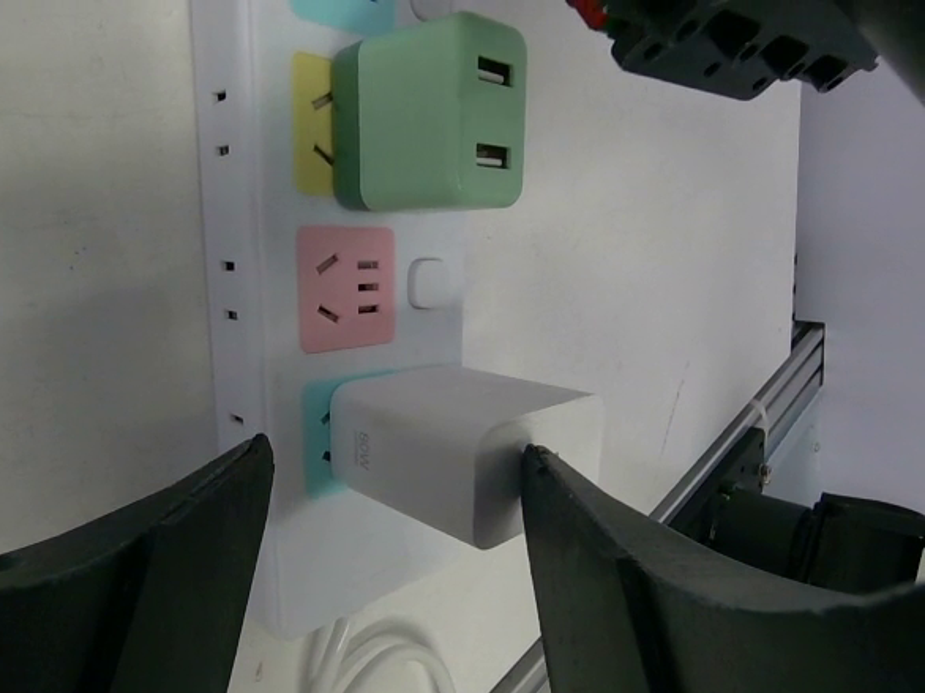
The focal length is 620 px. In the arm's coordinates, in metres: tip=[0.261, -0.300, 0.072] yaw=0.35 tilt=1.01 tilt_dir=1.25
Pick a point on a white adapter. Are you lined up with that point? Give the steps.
White adapter: pixel (460, 450)
Going straight down, the gripper lands at: (393, 456)
Gap right in the picture ≈ 0.004 m
Gap up in the picture ≈ 0.004 m
Picture right, in the arm's axes = (cos(yaw), sin(yaw)) = (cos(0.35), sin(0.35)) = (0.939, 0.343)
Picture up, in the arm's axes = (-sin(yaw), cos(yaw)) = (-0.343, 0.939)
Move = gap right * picture right + gap up * picture up = 0.004 * (0.939, 0.343) + 0.004 * (-0.343, 0.939) = (0.002, 0.005) m
Target = tip + move = (0.261, -0.300) + (0.002, 0.005) = (0.263, -0.295) m
Distance to move = sqrt(0.002^2 + 0.005^2) = 0.005 m
Lined up (within 0.02 m)? 0.005 < 0.02, so yes
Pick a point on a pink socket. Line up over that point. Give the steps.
Pink socket: pixel (344, 289)
Going straight down, the gripper lands at: (393, 456)
Gap right in the picture ≈ 0.008 m (measured parallel to the ground, though from here the point appears left of the landing spot)
Gap up in the picture ≈ 0.039 m
Picture right, in the arm's axes = (cos(yaw), sin(yaw)) = (cos(0.35), sin(0.35)) = (0.939, 0.343)
Picture up, in the arm's axes = (-sin(yaw), cos(yaw)) = (-0.343, 0.939)
Move = gap right * picture right + gap up * picture up = 0.008 * (0.939, 0.343) + 0.039 * (-0.343, 0.939) = (-0.006, 0.039) m
Target = tip + move = (0.261, -0.300) + (-0.006, 0.039) = (0.255, -0.261) m
Distance to move = sqrt((-0.006)^2 + 0.039^2) = 0.039 m
Lined up before moving (within 0.02 m)? 0.039 >= 0.02, so no
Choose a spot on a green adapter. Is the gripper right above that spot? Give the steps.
Green adapter: pixel (420, 111)
Going straight down, the gripper lands at: (393, 456)
Gap right in the picture ≈ 0.004 m
Gap up in the picture ≈ 0.079 m
Picture right, in the arm's axes = (cos(yaw), sin(yaw)) = (cos(0.35), sin(0.35)) = (0.939, 0.343)
Picture up, in the arm's axes = (-sin(yaw), cos(yaw)) = (-0.343, 0.939)
Move = gap right * picture right + gap up * picture up = 0.004 * (0.939, 0.343) + 0.079 * (-0.343, 0.939) = (-0.023, 0.076) m
Target = tip + move = (0.261, -0.300) + (-0.023, 0.076) = (0.238, -0.224) m
Distance to move = sqrt((-0.023)^2 + 0.076^2) = 0.079 m
Lined up (within 0.02 m)? 0.079 >= 0.02, so no
